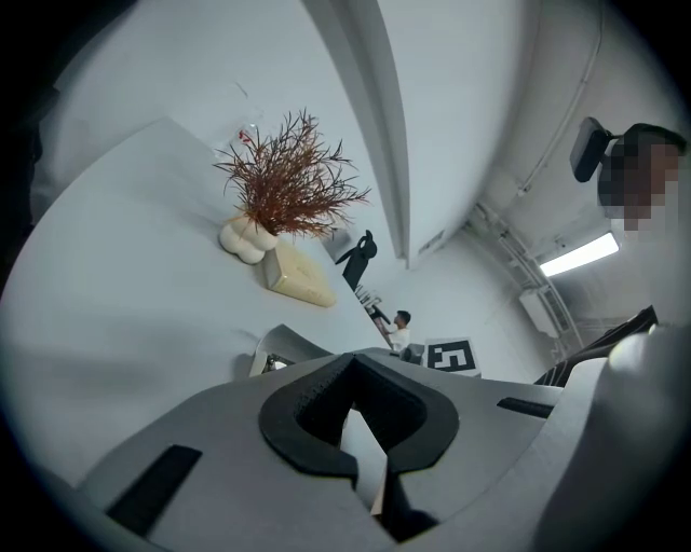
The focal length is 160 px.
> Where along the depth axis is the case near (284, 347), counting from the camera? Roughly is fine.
21 centimetres
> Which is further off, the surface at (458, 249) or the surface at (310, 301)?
the surface at (458, 249)
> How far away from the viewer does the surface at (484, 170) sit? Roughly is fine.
141 centimetres
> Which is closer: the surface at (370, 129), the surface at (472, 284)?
the surface at (370, 129)
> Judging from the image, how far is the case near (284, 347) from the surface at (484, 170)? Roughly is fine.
247 centimetres
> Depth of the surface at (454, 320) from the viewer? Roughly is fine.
273 centimetres
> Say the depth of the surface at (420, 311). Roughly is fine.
298 centimetres
